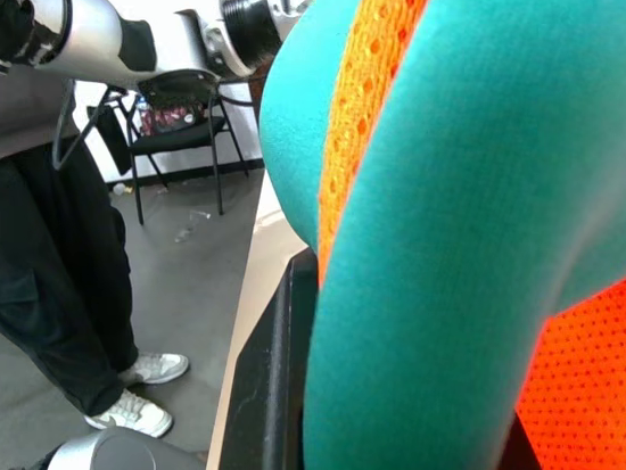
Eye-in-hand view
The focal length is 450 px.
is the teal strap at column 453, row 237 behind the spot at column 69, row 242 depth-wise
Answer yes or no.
no
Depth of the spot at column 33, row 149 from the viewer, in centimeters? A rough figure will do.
81 cm
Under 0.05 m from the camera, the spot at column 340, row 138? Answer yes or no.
no
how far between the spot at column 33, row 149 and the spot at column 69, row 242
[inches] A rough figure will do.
8 in
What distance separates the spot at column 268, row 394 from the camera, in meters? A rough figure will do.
0.06 m
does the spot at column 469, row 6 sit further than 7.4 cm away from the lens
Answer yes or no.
no
